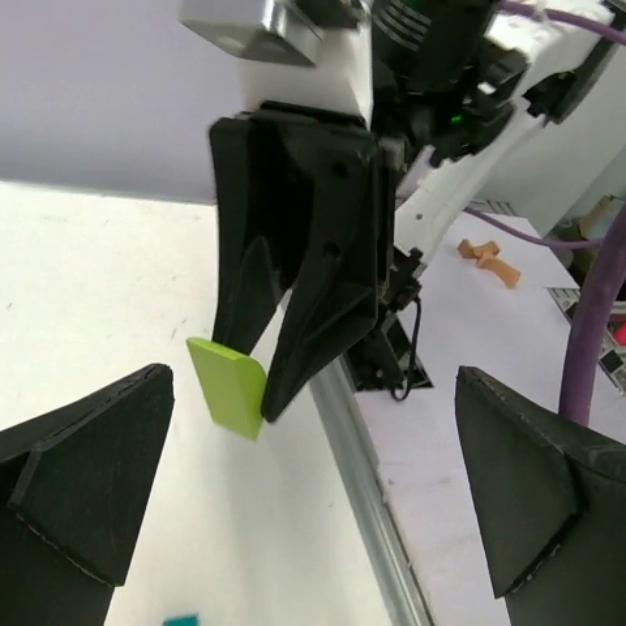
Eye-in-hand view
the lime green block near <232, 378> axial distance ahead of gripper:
3.5 cm
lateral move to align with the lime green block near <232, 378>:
3.5 cm left
